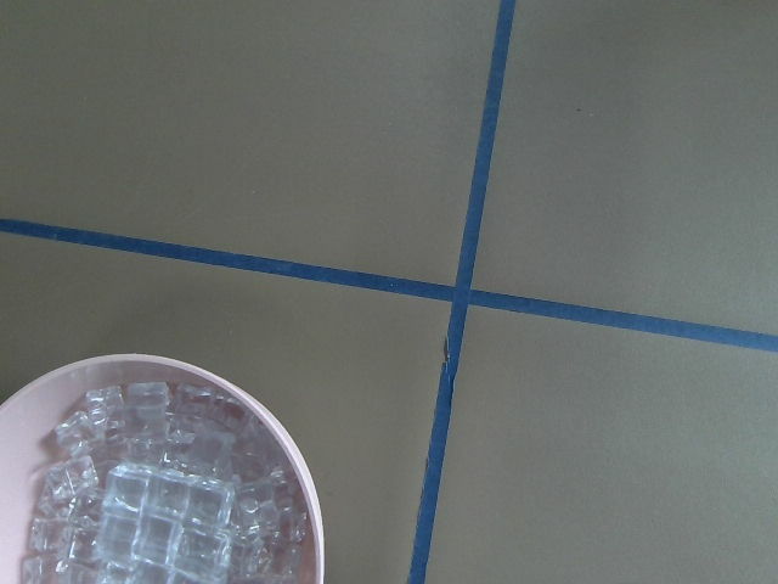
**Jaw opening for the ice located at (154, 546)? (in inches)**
The breadth of the ice located at (154, 546) is about 0.9 inches.

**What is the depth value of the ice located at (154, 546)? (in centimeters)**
The camera sees the ice located at (154, 546) at a depth of 31.2 centimeters.

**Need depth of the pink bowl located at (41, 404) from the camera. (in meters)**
From the lens, the pink bowl located at (41, 404) is about 0.306 meters away.

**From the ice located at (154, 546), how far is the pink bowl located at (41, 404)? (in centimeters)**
The 3D distance between the ice located at (154, 546) and the pink bowl located at (41, 404) comes to 10.0 centimeters.

